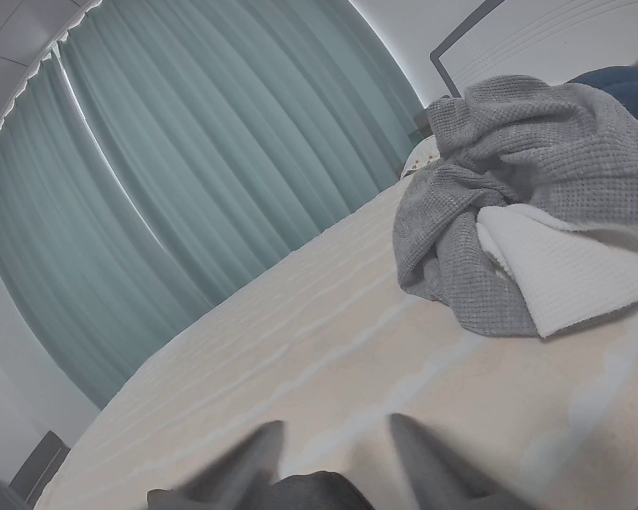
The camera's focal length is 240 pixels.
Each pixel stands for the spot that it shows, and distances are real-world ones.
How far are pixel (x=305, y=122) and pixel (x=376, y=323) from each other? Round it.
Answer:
131cm
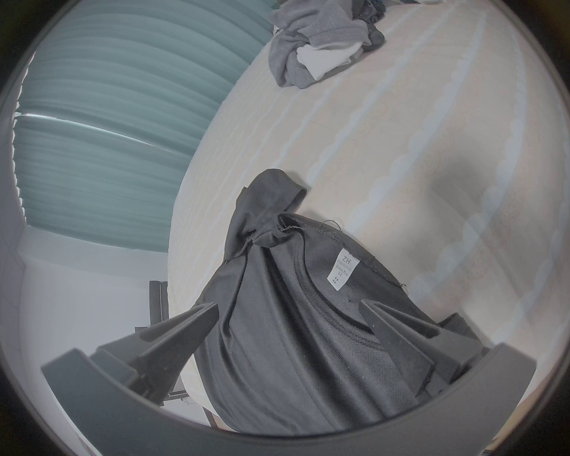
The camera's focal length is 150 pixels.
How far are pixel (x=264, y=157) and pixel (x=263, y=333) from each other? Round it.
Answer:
27cm
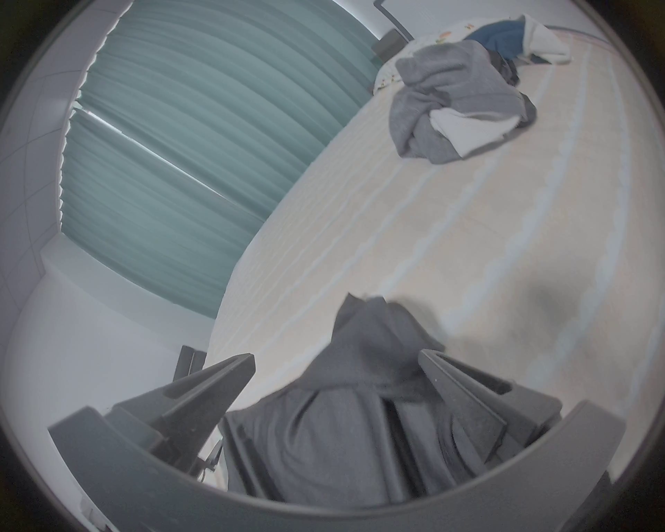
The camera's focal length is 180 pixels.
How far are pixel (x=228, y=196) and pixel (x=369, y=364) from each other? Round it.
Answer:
157cm
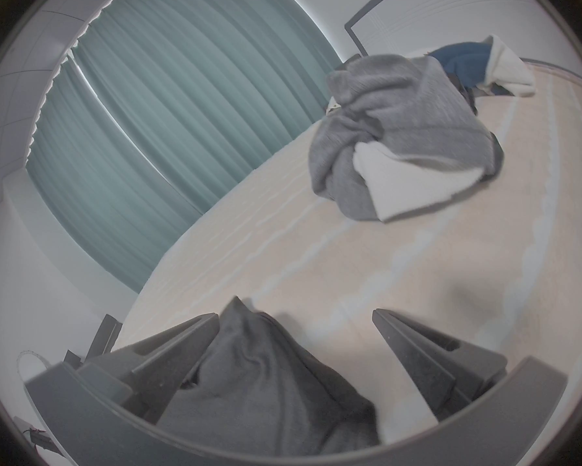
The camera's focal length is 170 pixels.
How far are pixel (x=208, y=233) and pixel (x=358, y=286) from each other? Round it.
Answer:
56cm
